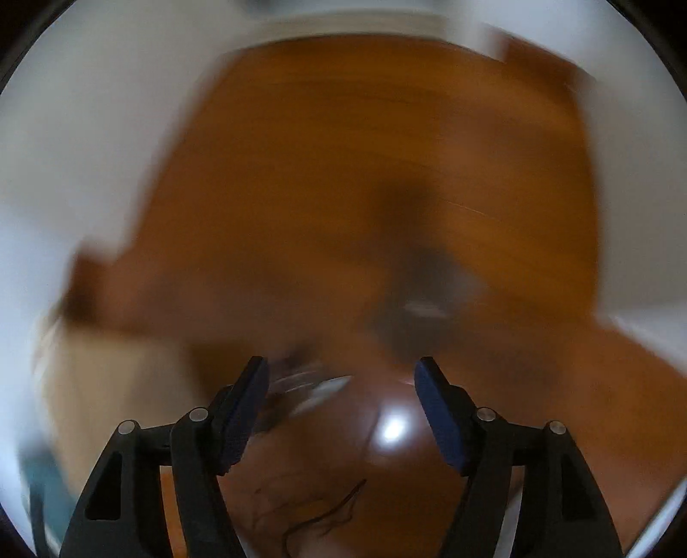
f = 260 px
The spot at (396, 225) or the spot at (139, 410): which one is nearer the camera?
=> spot at (396, 225)
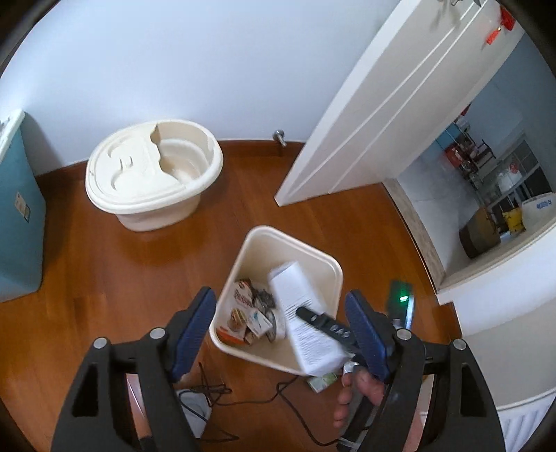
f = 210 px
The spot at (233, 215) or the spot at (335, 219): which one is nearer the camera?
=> spot at (233, 215)
